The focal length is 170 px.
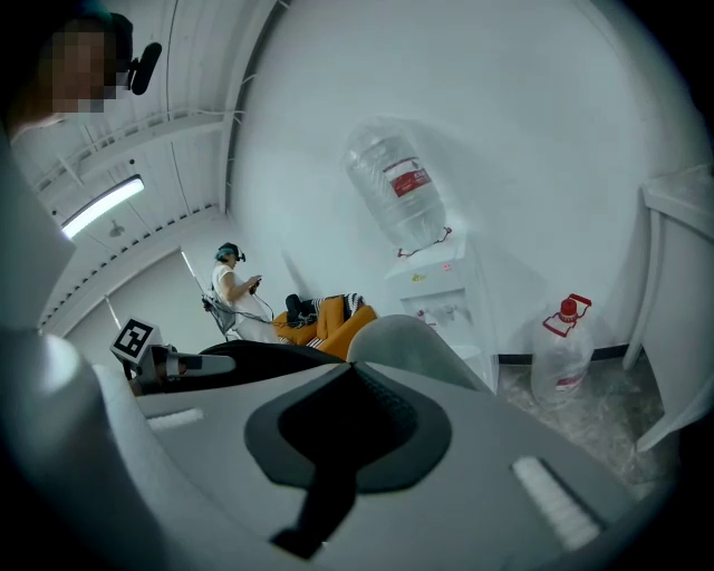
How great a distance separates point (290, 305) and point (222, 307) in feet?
3.008

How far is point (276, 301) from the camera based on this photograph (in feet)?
9.018

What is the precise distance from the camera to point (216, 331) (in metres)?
2.386

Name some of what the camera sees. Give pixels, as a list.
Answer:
- bag [252,358]

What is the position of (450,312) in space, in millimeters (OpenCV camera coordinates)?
(341, 110, 539)

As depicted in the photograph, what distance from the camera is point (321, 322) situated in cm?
142.8

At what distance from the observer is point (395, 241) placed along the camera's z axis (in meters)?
0.617

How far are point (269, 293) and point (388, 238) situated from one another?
8.745 feet

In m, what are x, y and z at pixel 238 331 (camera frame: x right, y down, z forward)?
(-0.978, 0.430, 1.248)

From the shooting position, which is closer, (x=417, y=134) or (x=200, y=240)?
(x=417, y=134)

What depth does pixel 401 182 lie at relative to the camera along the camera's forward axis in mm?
467

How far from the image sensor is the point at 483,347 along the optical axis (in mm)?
518

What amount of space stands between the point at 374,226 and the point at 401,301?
46.4 cm

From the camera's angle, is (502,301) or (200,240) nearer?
(502,301)

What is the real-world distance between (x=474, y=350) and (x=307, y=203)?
131.8 cm

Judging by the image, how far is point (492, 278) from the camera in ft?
2.012

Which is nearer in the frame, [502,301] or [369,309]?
[502,301]

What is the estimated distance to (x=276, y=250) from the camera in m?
1.893
